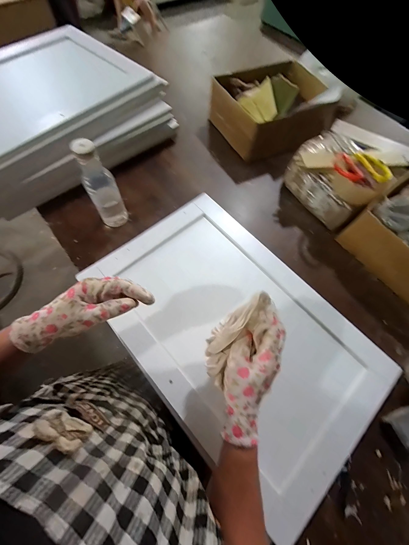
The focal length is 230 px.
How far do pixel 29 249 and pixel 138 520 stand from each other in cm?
163.5

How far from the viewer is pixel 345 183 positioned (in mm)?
528

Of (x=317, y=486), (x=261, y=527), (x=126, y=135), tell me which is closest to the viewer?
(x=261, y=527)

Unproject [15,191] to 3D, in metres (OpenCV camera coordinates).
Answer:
(-0.427, -0.183, 0.509)

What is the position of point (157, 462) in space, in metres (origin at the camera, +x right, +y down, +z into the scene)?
(-0.048, 0.197, 0.233)

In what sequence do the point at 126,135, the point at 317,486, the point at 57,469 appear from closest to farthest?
the point at 57,469 → the point at 317,486 → the point at 126,135

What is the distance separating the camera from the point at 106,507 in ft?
0.567

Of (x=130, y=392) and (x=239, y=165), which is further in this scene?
(x=239, y=165)

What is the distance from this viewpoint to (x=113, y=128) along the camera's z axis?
1.908ft

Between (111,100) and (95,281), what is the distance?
0.516m

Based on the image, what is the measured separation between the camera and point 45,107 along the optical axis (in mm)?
745

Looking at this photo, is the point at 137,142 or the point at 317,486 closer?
the point at 317,486

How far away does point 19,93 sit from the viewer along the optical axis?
2.153 ft

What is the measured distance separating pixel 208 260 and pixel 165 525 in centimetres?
40.5

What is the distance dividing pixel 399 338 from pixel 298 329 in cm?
24.3

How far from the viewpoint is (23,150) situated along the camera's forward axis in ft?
1.551

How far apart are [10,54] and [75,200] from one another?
1.350 ft

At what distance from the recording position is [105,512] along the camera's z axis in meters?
0.169

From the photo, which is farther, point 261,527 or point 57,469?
point 261,527

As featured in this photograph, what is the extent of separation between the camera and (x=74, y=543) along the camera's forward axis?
0.146 m

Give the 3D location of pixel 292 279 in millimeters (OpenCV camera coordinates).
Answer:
(195, 17, 501)

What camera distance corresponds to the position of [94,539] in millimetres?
153

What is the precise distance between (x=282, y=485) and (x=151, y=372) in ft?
0.871
